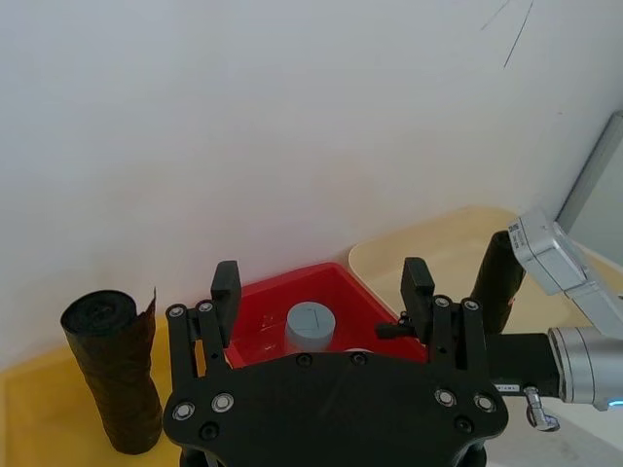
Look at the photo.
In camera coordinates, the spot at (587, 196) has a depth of eighty-eight centimetres.
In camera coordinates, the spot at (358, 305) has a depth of forty-eight centimetres.
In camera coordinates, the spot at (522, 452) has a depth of forty-one centimetres.
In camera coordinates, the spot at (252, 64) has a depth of thirty-four centimetres.
